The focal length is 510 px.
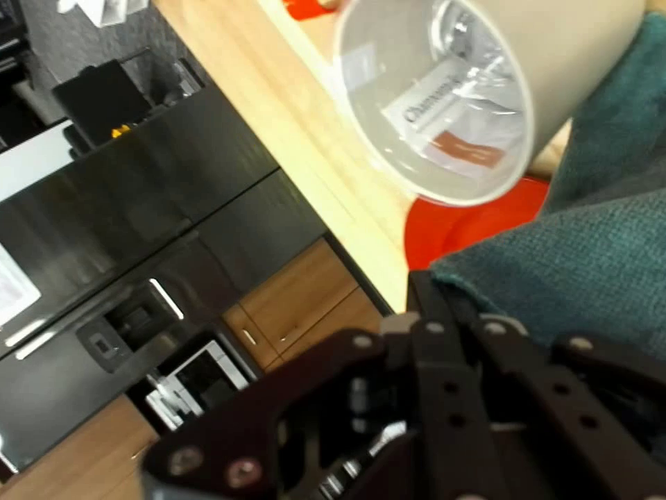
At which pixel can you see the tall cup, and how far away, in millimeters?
(566, 63), 184 millimeters

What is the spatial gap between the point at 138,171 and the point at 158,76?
1.281 m

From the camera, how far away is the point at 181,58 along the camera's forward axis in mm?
3003

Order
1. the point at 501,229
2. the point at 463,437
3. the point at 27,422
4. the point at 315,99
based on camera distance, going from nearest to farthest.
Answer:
the point at 463,437, the point at 501,229, the point at 315,99, the point at 27,422

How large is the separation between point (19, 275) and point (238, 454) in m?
2.475

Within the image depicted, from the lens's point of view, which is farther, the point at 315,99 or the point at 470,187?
the point at 315,99

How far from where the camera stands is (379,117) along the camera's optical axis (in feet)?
0.838

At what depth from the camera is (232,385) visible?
2910 mm

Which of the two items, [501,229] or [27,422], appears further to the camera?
[27,422]

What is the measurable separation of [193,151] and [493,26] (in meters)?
2.544

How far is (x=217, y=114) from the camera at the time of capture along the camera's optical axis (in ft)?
8.592

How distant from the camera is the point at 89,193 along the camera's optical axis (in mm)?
2334

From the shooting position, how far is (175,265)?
2.494 meters

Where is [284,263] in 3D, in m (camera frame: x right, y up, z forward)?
(-0.261, -0.074, 2.777)

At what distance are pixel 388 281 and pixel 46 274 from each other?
2084mm

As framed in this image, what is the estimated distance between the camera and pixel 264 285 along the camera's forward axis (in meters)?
2.843

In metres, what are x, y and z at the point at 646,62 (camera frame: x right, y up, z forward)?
(0.141, 0.084, 0.226)

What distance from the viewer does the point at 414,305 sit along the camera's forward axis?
150mm
